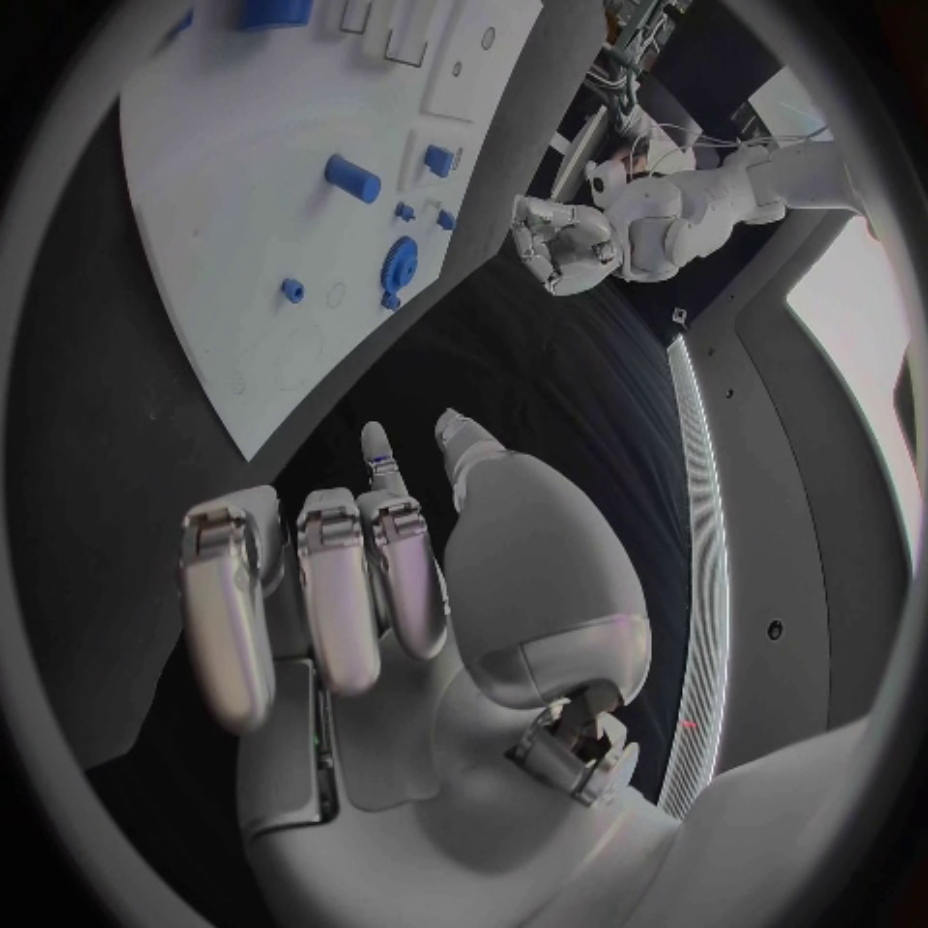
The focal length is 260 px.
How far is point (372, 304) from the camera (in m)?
0.290
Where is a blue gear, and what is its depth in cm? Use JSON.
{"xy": [401, 261], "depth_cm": 26.7}
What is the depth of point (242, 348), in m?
0.139
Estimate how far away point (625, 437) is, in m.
1.197
